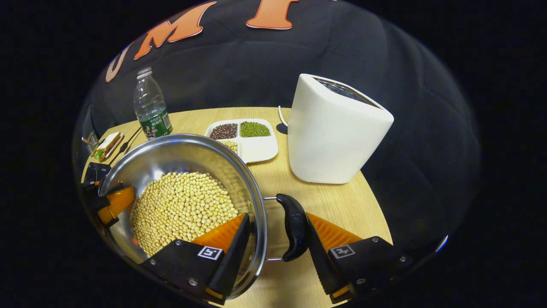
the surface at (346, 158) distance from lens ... 17.4 centimetres
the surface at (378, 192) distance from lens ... 50.7 centimetres
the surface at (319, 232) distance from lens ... 9.2 centimetres
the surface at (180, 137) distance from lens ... 17.0 centimetres
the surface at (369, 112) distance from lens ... 12.3 centimetres
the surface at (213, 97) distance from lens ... 45.5 centimetres
